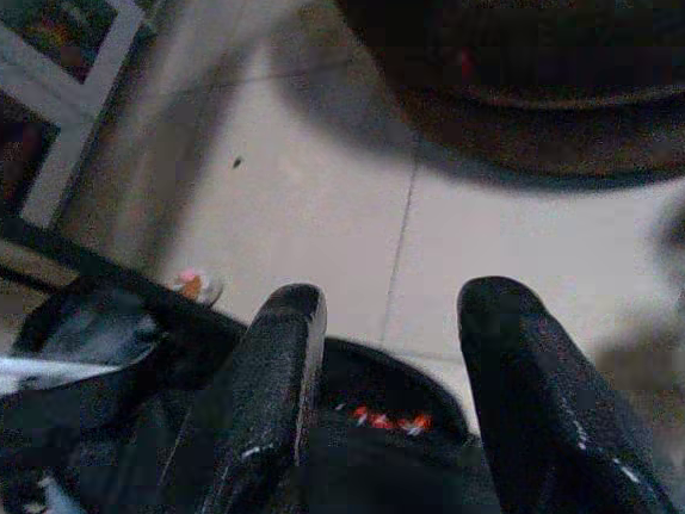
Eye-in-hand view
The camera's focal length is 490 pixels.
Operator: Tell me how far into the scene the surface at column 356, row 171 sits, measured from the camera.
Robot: Approx. 87.1 cm.
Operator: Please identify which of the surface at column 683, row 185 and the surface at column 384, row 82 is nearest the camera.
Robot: The surface at column 683, row 185.
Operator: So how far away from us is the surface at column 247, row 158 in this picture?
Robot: Approx. 99.0 cm.
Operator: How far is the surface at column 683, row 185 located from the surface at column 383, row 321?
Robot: Approx. 44.5 cm.
